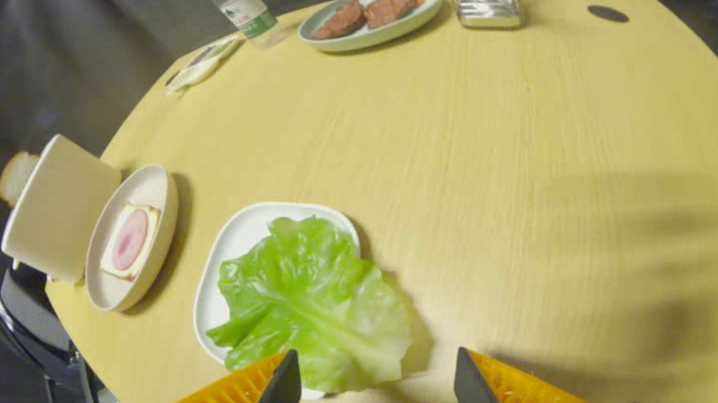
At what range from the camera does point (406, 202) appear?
0.763 feet

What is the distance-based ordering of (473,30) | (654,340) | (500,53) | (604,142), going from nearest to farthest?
(654,340) → (604,142) → (500,53) → (473,30)

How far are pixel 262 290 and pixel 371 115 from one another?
7.85 inches

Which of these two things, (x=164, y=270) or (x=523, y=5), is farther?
(x=523, y=5)

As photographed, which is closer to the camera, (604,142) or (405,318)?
(405,318)

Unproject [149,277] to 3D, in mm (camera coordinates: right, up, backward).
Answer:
(-222, -84, -287)

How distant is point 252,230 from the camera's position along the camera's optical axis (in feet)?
0.87

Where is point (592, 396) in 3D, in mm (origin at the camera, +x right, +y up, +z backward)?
(129, -121, -116)

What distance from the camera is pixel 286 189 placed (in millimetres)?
288

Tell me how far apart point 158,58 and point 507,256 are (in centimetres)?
119.4

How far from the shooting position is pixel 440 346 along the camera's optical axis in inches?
6.68

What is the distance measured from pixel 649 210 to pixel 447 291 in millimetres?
156

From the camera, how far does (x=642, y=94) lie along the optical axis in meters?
0.21

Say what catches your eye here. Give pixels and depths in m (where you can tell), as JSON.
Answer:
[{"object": "toaster", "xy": [55, 204]}, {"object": "water bottle", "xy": [239, 3]}, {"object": "pale wood table", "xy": [538, 189], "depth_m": 0.199}]

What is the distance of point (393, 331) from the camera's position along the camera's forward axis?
16.9cm

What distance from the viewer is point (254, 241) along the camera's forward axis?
26.1 cm

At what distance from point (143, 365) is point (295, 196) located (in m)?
0.27

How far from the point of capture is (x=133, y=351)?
27.4 centimetres
